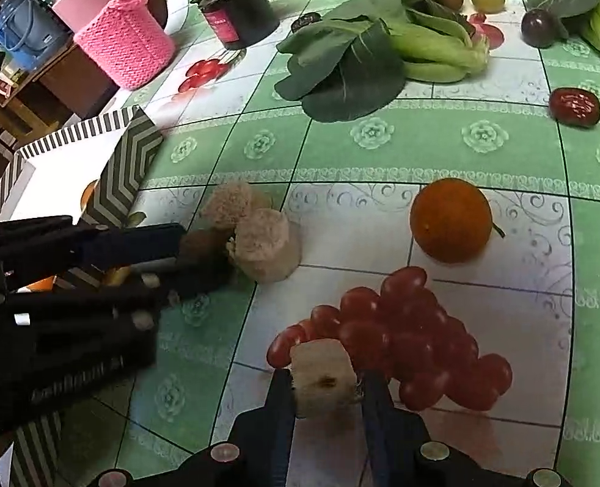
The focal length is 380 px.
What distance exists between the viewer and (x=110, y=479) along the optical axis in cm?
6.0

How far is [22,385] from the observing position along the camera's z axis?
0.075 m

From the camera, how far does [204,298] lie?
7.12 inches

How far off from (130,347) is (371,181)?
12.7cm

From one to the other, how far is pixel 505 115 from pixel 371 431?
0.534 feet

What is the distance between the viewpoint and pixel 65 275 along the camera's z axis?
192mm

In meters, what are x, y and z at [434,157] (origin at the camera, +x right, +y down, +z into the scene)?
(0.062, -0.042, 0.167)

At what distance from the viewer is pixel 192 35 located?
0.387m

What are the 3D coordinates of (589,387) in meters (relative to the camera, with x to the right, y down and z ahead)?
(0.101, 0.048, 0.095)

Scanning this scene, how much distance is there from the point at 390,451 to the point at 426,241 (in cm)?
7.8

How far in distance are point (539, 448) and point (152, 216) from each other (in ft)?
0.790

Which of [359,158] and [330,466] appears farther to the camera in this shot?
[359,158]

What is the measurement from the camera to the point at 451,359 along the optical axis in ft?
0.400

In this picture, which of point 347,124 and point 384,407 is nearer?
point 384,407

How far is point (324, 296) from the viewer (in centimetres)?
15.5

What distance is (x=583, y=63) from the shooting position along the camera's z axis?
0.532ft

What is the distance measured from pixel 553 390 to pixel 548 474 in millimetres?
59

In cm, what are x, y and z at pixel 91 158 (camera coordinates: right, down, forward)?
(-19.3, -8.3, 30.4)

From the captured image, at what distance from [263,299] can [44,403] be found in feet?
0.342

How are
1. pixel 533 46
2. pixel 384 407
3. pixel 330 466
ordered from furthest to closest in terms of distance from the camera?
pixel 533 46 > pixel 330 466 > pixel 384 407

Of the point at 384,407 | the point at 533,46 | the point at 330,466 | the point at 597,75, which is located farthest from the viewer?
the point at 533,46

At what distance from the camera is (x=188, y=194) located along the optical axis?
0.227 metres

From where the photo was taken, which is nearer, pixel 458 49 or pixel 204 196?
pixel 458 49
